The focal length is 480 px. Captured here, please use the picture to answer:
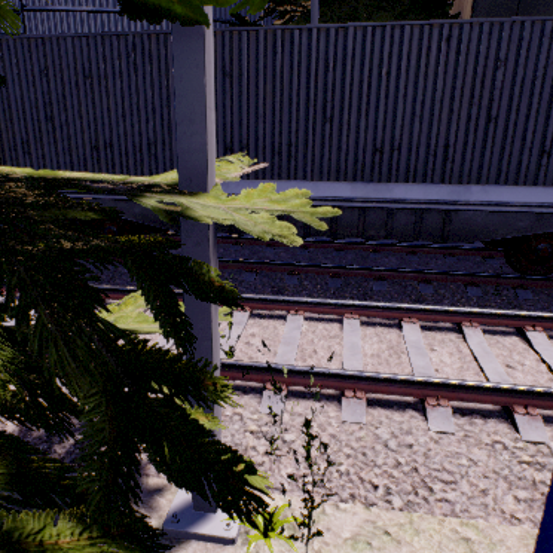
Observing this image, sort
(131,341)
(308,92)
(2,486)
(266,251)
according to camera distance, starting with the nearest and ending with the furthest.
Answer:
(2,486)
(131,341)
(308,92)
(266,251)

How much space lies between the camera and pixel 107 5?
1343cm

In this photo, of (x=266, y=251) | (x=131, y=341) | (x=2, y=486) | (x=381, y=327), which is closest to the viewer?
(x=2, y=486)

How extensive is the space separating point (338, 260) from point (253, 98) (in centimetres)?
365

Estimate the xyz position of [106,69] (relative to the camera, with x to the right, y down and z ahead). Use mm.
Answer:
(-2967, -3589, 8227)

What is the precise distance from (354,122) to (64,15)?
33.5ft

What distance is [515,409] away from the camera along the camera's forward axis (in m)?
4.42

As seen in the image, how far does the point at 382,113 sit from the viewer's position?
7807 millimetres

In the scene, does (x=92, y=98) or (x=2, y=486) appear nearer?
(x=2, y=486)

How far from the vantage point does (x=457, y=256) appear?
1044cm

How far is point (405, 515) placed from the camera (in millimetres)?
3504

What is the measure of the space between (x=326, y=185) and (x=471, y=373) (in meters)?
4.06

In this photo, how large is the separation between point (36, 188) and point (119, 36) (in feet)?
23.7

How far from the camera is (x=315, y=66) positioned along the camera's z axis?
25.4 ft

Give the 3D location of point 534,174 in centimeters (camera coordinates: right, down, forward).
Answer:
(405, -160, 778)

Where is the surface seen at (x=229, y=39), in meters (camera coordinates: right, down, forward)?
(-0.78, -3.83, 7.80)

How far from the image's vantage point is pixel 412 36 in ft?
24.5

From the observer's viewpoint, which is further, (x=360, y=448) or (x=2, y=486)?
(x=360, y=448)

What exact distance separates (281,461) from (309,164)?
216 inches

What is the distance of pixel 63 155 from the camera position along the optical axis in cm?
878

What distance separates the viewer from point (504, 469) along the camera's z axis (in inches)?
154

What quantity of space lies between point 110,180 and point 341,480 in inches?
112

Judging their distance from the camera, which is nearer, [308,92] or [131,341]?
[131,341]
